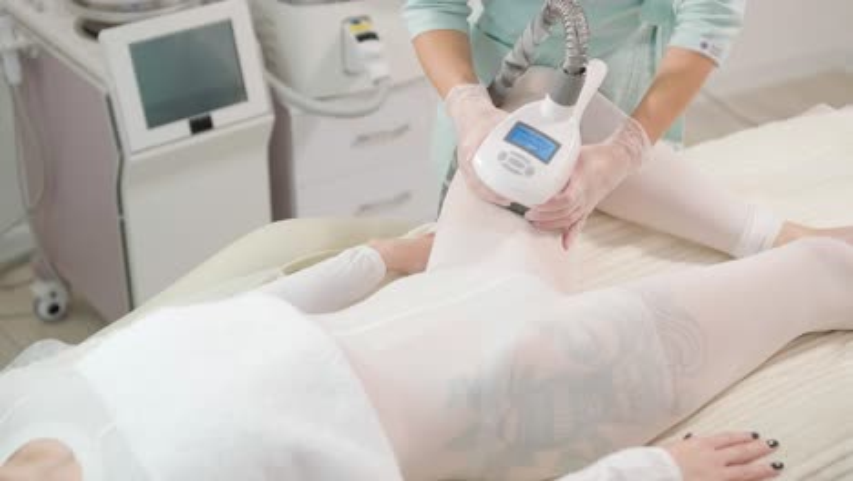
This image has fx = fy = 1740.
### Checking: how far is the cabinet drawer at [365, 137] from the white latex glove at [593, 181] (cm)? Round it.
103 centimeters.

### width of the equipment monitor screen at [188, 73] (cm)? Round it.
19 centimeters.

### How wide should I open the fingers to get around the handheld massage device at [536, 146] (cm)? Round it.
12 centimeters.

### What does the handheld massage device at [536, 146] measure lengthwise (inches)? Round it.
9 inches.

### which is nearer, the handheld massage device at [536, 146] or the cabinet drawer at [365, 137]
The handheld massage device.

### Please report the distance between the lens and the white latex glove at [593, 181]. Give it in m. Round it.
2.49 meters.

